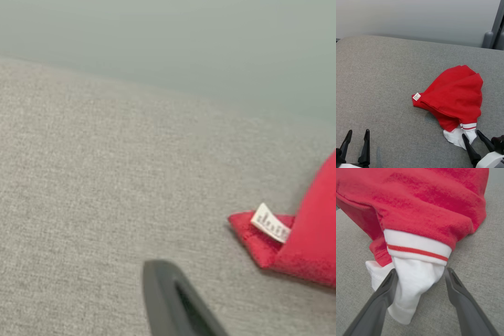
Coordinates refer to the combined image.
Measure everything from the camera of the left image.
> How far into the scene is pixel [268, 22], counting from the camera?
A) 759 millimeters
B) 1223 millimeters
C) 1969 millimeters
A) 759 millimeters
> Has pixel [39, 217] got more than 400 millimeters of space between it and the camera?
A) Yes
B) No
B) No
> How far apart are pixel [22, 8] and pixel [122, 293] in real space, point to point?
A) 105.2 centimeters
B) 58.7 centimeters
B) 58.7 centimeters
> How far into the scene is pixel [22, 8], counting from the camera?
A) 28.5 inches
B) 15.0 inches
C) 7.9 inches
A) 28.5 inches
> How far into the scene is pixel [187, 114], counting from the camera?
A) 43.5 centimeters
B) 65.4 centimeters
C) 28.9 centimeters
A) 43.5 centimeters
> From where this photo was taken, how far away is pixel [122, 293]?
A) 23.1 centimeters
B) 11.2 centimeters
A) 23.1 centimeters
